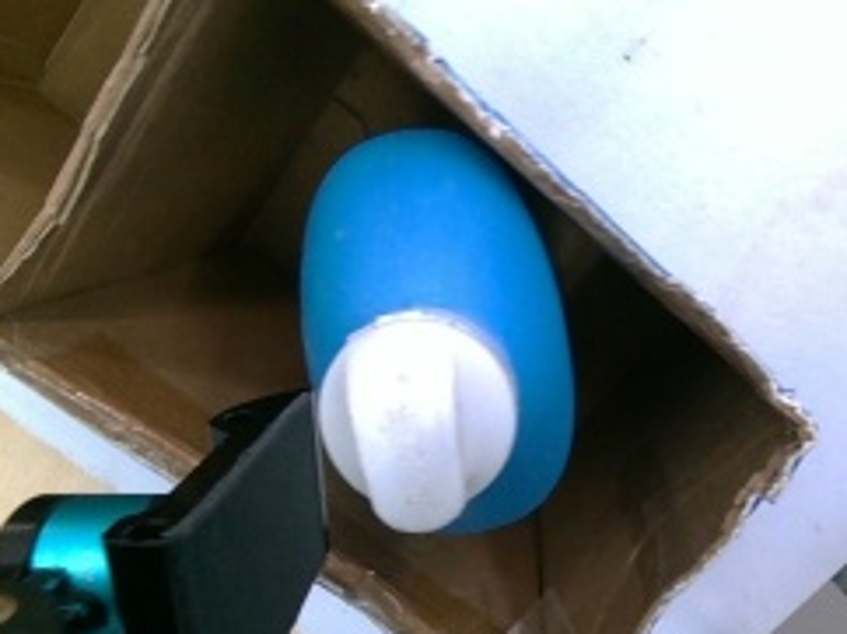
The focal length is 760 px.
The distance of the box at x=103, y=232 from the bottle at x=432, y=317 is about 3.8 inches.
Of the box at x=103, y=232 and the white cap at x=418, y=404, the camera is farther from the box.
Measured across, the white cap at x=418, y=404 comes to 1.3 inches.
